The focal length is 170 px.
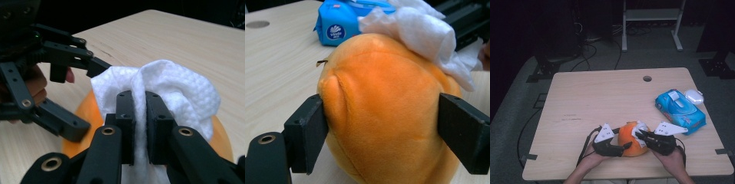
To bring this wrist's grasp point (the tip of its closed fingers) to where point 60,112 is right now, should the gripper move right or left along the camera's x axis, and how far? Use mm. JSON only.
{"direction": "left", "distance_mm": 52}

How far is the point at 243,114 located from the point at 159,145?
0.22m

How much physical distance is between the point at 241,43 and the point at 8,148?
0.51 meters

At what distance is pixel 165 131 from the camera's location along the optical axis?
0.07 metres

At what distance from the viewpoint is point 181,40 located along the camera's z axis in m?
0.43

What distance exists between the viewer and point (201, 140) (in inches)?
2.42

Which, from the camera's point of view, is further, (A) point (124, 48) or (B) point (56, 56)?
(A) point (124, 48)

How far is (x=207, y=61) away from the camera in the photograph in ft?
1.15

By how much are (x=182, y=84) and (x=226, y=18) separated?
5.695ft

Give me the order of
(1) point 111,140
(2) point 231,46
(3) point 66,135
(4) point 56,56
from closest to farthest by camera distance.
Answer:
(1) point 111,140 → (3) point 66,135 → (4) point 56,56 → (2) point 231,46

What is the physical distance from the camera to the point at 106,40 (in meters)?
0.46

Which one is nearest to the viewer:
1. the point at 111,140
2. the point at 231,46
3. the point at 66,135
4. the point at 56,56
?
the point at 111,140

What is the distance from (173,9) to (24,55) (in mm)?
1470

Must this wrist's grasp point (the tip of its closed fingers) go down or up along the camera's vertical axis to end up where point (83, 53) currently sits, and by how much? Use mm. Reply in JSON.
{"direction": "up", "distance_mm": 46}

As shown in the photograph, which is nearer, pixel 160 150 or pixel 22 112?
pixel 160 150

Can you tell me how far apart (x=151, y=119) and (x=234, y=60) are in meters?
0.35

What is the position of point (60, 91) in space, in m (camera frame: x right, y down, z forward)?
(-0.116, -0.001, 0.307)

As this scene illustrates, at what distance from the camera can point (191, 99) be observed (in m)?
0.10

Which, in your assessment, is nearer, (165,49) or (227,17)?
(165,49)

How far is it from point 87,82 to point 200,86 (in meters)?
0.25

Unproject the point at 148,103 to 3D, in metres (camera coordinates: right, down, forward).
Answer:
(0.014, 0.006, 0.087)

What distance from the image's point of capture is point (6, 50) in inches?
5.40

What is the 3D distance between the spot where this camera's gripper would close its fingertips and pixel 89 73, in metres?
0.09

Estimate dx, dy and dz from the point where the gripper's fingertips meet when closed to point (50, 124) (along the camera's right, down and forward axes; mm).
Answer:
(-60, 17, 9)

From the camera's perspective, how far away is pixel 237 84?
28.7 centimetres

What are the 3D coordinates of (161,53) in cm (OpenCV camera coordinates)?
(8.9, -9.0, 38.7)

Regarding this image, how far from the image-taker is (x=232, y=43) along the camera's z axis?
40.2cm
